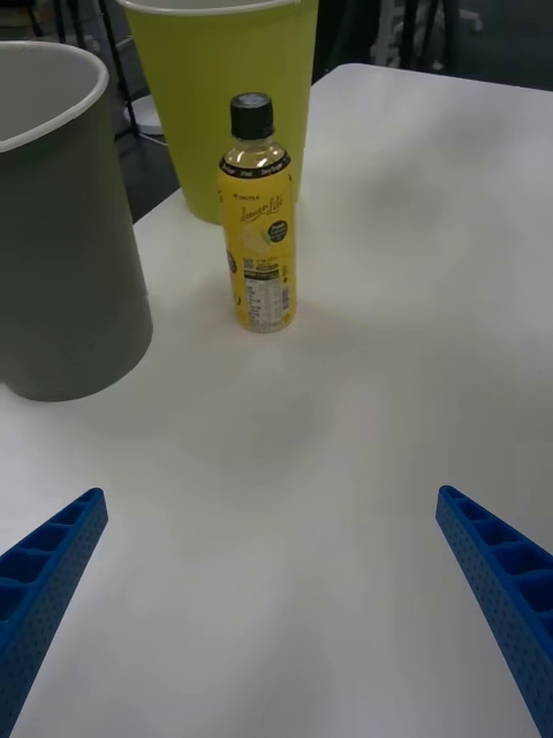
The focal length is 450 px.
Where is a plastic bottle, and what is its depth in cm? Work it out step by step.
Location: (259, 220)
Opposite edges: (252, 93), (262, 332)
Apparent size = √((262 − 252)² + (332 − 93)²) = 239 px
Actual size ≈ 20.5 cm
Depth = focal length × actual size ÷ apparent size = 450 × 20.5 ÷ 239 = 38.6 cm
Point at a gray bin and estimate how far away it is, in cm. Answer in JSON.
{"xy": [57, 232], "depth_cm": 29.3}
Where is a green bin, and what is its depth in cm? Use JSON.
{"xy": [220, 103], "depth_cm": 44.8}
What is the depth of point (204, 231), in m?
0.570
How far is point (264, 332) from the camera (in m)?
0.453
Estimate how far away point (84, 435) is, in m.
0.388
